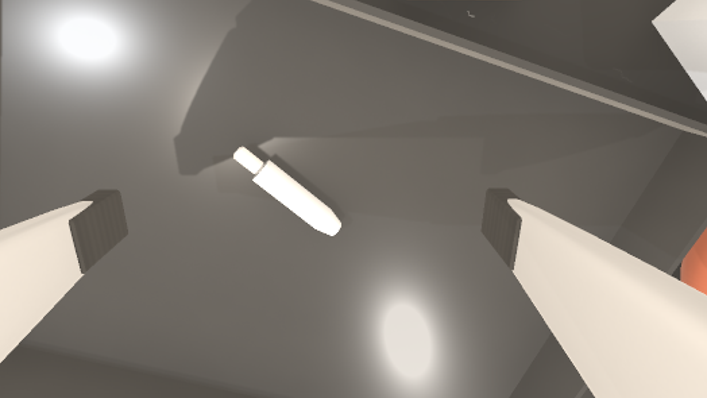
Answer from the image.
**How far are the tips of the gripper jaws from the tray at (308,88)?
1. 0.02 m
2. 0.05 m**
2

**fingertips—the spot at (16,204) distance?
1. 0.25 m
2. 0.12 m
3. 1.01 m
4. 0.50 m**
2

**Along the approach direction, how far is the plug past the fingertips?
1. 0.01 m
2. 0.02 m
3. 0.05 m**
2

